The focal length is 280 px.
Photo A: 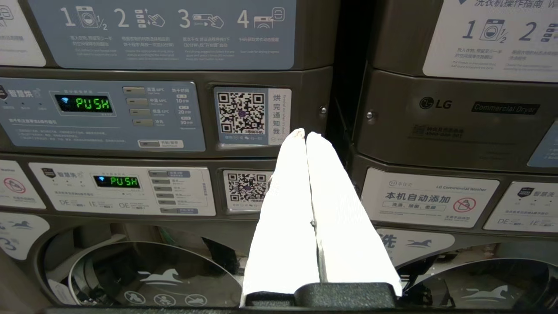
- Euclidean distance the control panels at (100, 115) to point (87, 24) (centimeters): 11.6
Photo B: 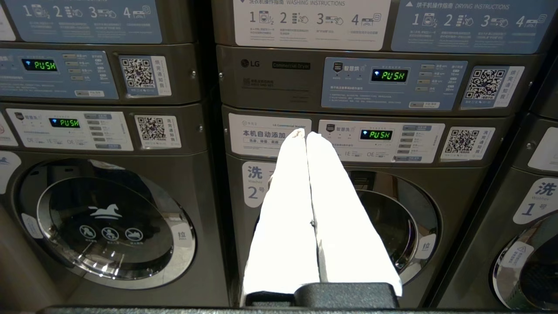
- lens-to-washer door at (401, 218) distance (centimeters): 79.8
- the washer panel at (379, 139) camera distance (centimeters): 65.5
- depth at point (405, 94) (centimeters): 59.6
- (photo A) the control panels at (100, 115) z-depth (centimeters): 38.3
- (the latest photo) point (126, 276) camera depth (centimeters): 100.1
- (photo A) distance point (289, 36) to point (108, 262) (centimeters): 62.0
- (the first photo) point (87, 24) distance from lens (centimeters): 31.6
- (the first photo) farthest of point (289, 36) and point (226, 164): point (226, 164)
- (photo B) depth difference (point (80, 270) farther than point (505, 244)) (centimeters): 20.5
